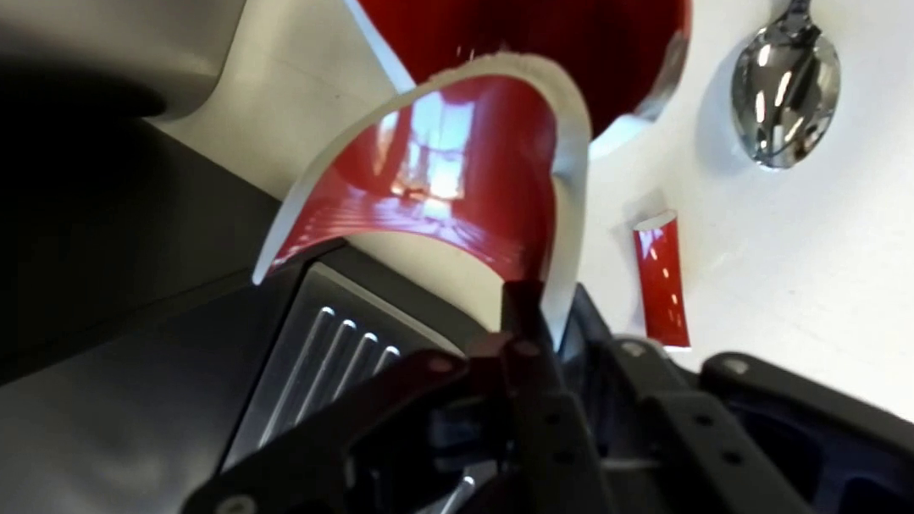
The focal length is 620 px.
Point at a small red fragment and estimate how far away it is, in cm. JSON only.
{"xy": [661, 287], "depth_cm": 25.3}
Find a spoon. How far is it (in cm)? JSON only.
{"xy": [785, 96], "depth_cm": 21.6}
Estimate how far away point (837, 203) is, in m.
0.23
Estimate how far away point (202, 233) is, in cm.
23.7
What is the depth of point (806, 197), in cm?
23.6
